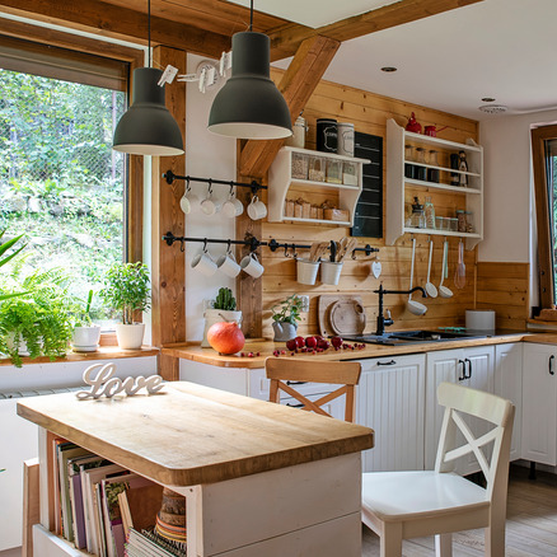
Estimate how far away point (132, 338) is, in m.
3.576
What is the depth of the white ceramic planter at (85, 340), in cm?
343.1
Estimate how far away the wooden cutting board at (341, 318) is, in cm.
440.6
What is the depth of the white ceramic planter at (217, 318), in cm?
369.6
